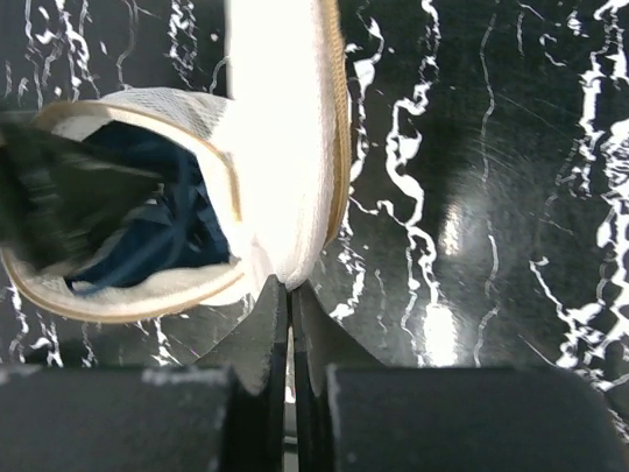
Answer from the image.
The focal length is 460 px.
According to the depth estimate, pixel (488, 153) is 311 mm from the camera.
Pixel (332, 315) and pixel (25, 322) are 303 mm apart.
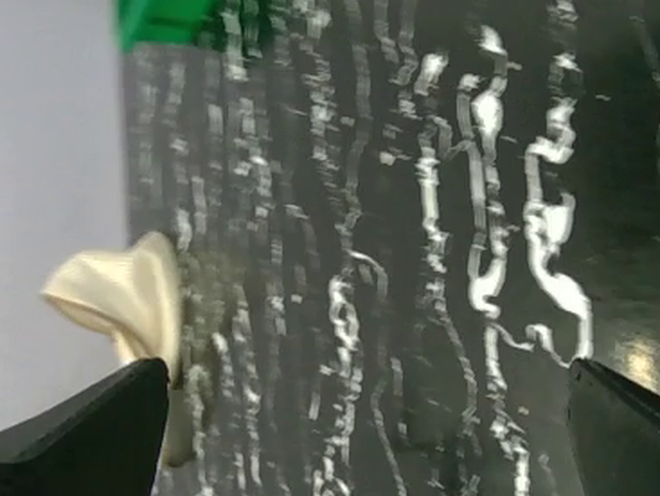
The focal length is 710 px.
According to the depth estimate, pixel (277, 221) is 494 mm from the camera.
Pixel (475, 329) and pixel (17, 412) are 698 mm apart.
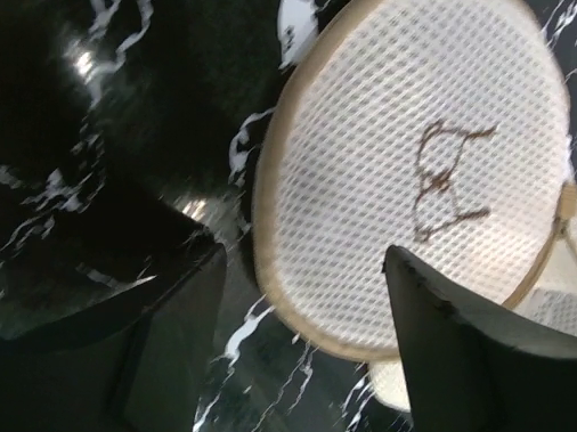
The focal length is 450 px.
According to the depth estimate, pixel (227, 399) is 192 mm from the camera.
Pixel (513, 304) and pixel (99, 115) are 198 mm apart.
